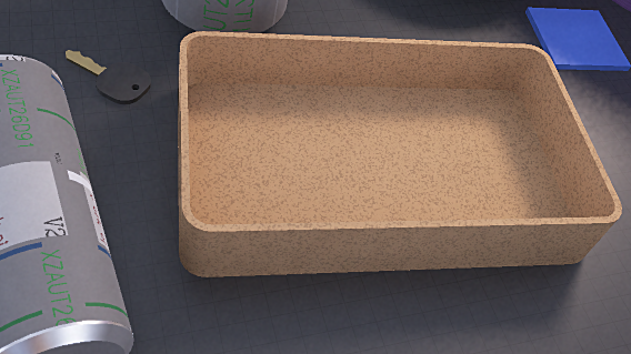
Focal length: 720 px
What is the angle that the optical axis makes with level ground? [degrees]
52 deg
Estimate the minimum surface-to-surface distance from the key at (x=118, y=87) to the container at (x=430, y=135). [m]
0.015 metres
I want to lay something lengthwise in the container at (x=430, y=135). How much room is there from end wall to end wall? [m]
0.190 metres
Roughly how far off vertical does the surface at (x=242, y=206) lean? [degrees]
90 deg
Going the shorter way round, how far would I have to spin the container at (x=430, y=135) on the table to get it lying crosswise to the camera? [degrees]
8 deg
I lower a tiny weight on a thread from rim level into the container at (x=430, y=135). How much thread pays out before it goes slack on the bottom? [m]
0.033 metres
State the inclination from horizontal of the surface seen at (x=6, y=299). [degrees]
23 deg
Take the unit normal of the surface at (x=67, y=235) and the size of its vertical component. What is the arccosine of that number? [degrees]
27 deg
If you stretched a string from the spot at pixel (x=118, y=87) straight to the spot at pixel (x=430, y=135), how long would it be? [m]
0.163 metres
